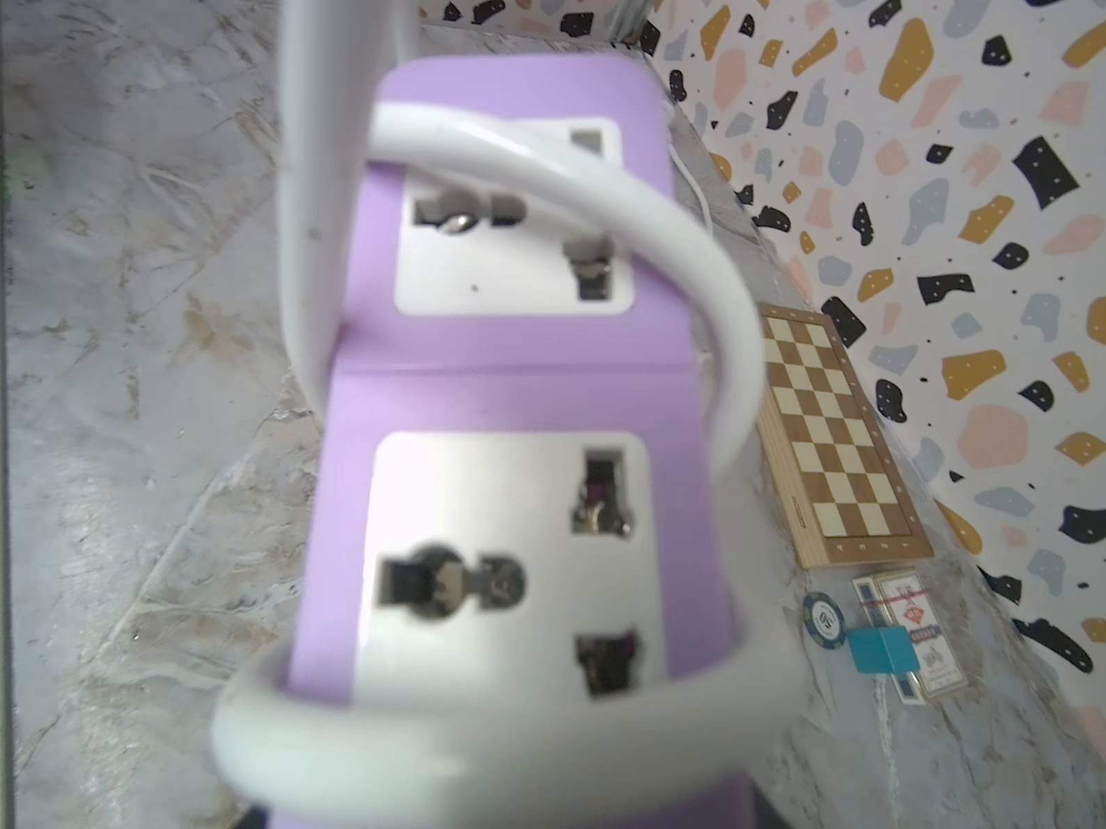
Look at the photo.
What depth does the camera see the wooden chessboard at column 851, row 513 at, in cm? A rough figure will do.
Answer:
It's roughly 39 centimetres from the lens.
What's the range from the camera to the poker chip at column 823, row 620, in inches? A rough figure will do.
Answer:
15 inches or so.
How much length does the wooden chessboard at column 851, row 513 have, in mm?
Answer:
Looks like 238 millimetres.
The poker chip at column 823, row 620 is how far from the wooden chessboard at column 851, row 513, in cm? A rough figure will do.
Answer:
Around 9 centimetres, point to point.
